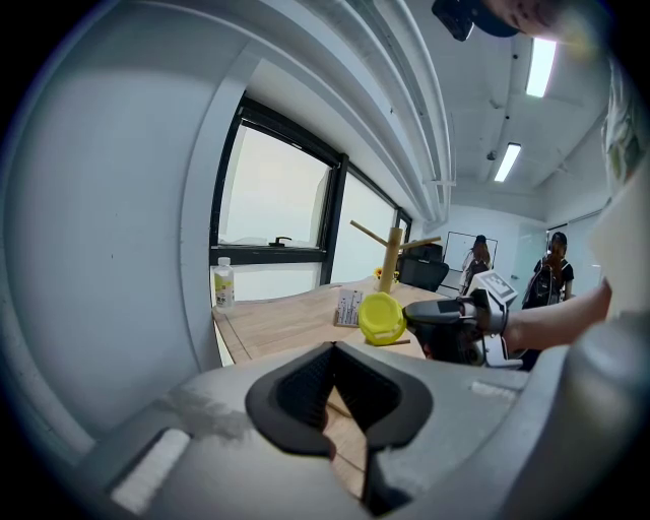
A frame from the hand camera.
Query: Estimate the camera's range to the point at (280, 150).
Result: 85.4cm
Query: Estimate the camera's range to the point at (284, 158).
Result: 89.1cm
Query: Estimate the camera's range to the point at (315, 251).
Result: 117.8cm
